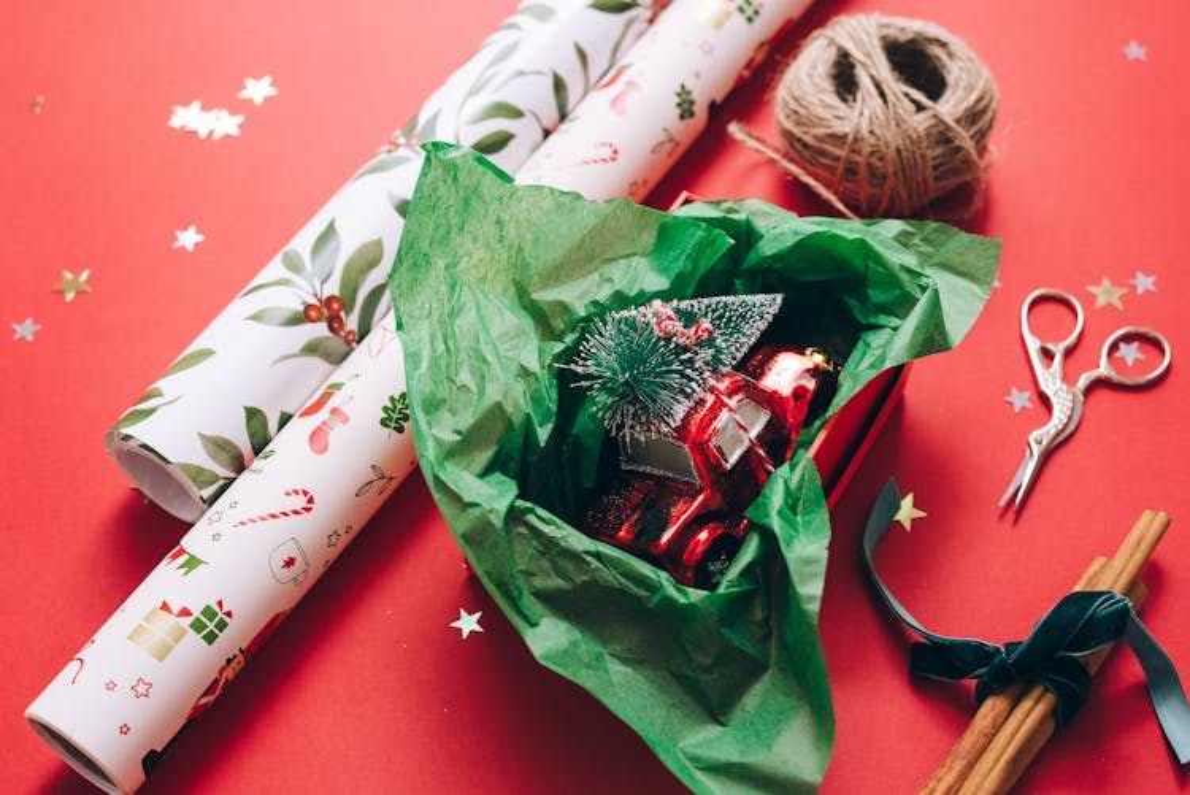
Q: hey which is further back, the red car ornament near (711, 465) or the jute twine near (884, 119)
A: The jute twine
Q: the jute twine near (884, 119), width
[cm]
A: About 7.8 centimetres
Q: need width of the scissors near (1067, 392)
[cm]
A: About 5.2 centimetres
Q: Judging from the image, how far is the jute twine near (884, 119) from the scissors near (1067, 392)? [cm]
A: About 12.6 centimetres
